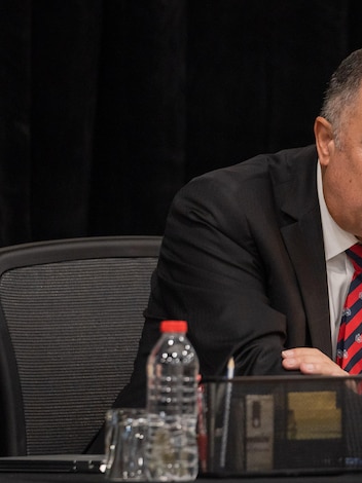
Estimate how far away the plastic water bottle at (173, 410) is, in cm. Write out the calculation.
Edge pixels: (172, 320), (172, 480)
Actual size ~ 18.8 cm
Size in the image = 480 - 320 = 160 px
Focal length ~ 5070 px
Depth = focal length * actual size / size in the image = 5070 * 18.8 / 160 = 595.7 cm
